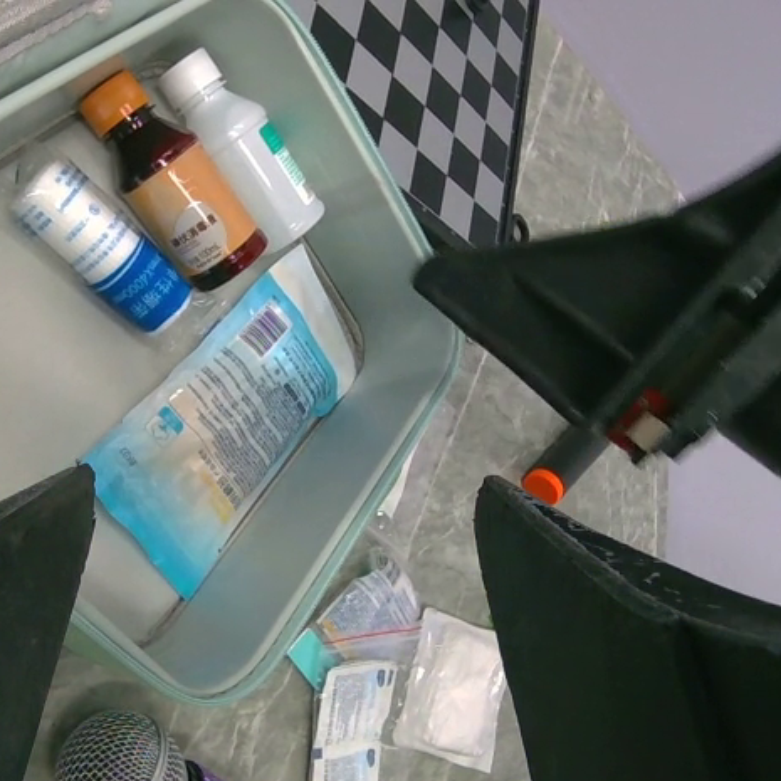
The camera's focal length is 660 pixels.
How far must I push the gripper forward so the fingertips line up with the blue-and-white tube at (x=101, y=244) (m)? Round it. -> I'd say 0.15 m.
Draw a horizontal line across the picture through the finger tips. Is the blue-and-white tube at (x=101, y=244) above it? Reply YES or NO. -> YES.
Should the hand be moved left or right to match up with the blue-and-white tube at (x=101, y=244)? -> Left, I think.
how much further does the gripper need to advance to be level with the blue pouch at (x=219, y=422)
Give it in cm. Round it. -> Still 13 cm.
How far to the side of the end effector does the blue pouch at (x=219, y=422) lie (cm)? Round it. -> From here, 4 cm to the left.
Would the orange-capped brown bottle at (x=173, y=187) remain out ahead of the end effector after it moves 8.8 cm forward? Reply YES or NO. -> YES.
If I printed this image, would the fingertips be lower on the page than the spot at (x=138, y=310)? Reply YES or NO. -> YES.
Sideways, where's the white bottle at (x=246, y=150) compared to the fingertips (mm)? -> 28 mm to the left, more or less.
